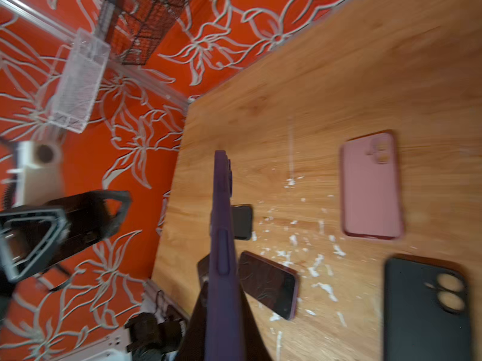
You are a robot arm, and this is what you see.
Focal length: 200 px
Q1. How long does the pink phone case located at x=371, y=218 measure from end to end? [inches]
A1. Roughly 6.0 inches.

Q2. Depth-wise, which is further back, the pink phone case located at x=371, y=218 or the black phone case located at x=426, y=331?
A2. The pink phone case lies farther out.

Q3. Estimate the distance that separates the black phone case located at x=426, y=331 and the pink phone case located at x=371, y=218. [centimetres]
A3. Around 12.6 centimetres.

